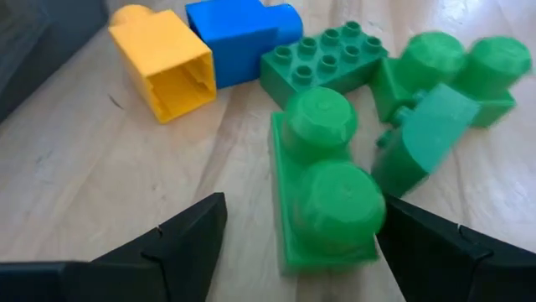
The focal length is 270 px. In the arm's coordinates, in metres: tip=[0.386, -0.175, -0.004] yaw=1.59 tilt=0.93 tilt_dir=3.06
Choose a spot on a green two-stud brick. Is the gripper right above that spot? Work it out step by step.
Green two-stud brick: at (326, 179)
Where the gripper would land: (295, 201)
Offset right in the image ≈ 0.002 m
Offset up in the image ≈ -0.007 m (measured in the arm's xy plane; from this camera angle, the point appears above the landing spot)
Image right, in the arm's axes = (cos(yaw), sin(yaw)) = (cos(1.59), sin(1.59)) = (-0.019, 1.000)
Image up, in the arm's axes = (-sin(yaw), cos(yaw)) = (-1.000, -0.019)
Move = offset right · image right + offset up · image up = 0.002 · (-0.019, 1.000) + (-0.007) · (-1.000, -0.019) = (0.007, 0.002) m
Target = tip + move = (0.386, -0.175) + (0.007, 0.002) = (0.393, -0.173) m
Length of the move = √(0.007² + 0.002²) = 0.007 m
Lined up (within 0.02 m)? 0.007 < 0.02, so yes
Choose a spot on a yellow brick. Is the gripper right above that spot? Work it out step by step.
Yellow brick: at (163, 59)
Where the gripper would land: (295, 201)
Offset right in the image ≈ -0.056 m
Offset up in the image ≈ 0.049 m
Image right, in the arm's axes = (cos(yaw), sin(yaw)) = (cos(1.59), sin(1.59)) = (-0.019, 1.000)
Image up, in the arm's axes = (-sin(yaw), cos(yaw)) = (-1.000, -0.019)
Move = offset right · image right + offset up · image up = -0.056 · (-0.019, 1.000) + 0.049 · (-1.000, -0.019) = (-0.048, -0.057) m
Target = tip + move = (0.386, -0.175) + (-0.048, -0.057) = (0.338, -0.232) m
Length of the move = √((-0.048)² + (-0.057)²) = 0.075 m
Lined up (within 0.02 m)? 0.075 ≥ 0.02, so no
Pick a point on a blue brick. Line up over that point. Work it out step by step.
Blue brick: at (244, 29)
Where the gripper would land: (295, 201)
Offset right in the image ≈ -0.026 m
Offset up in the image ≈ 0.072 m
Image right, in the arm's axes = (cos(yaw), sin(yaw)) = (cos(1.59), sin(1.59)) = (-0.019, 1.000)
Image up, in the arm's axes = (-sin(yaw), cos(yaw)) = (-1.000, -0.019)
Move = offset right · image right + offset up · image up = -0.026 · (-0.019, 1.000) + 0.072 · (-1.000, -0.019) = (-0.072, -0.027) m
Target = tip + move = (0.386, -0.175) + (-0.072, -0.027) = (0.314, -0.202) m
Length of the move = √((-0.072)² + (-0.027)²) = 0.077 m
Already lined up (within 0.02 m)? 0.077 ≥ 0.02, so no
